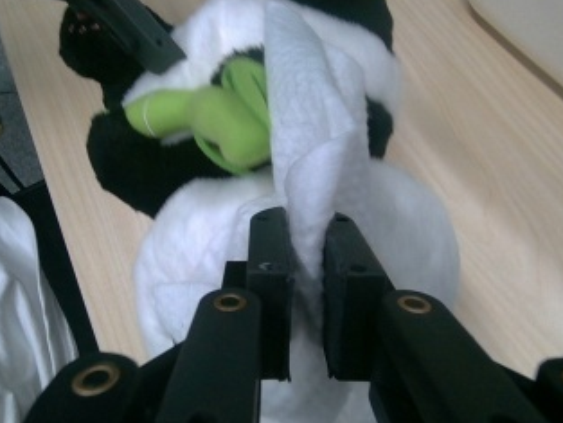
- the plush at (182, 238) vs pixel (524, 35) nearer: the plush at (182, 238)
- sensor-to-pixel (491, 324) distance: 215 millimeters
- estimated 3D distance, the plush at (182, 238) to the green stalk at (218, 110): 49 millimeters
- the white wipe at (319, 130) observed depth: 103 millimeters
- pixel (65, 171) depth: 268 millimeters
